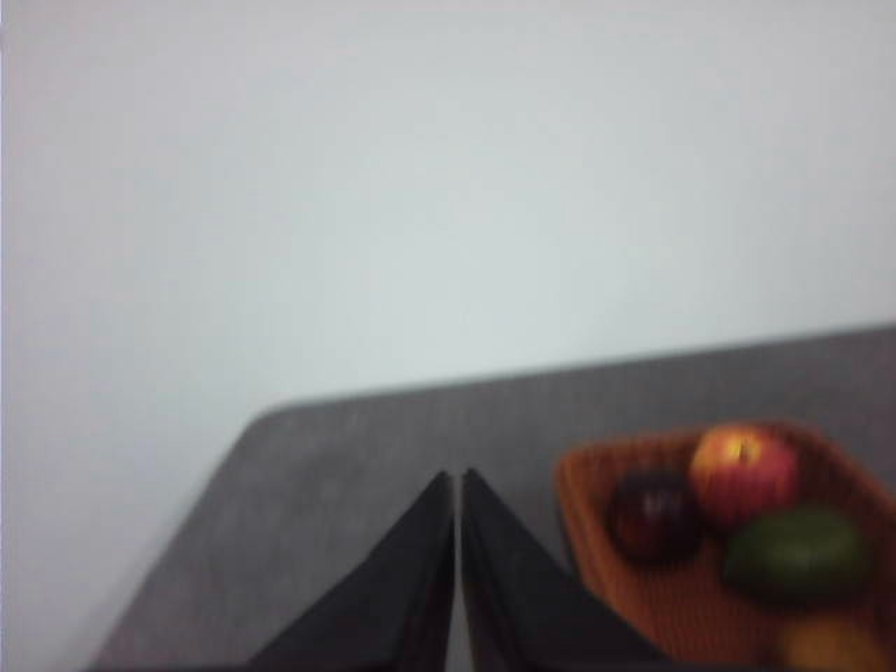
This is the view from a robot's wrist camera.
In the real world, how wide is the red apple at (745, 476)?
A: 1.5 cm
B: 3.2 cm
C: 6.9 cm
C

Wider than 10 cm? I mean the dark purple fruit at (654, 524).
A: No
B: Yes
A

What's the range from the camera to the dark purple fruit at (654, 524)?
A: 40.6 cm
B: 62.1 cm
A

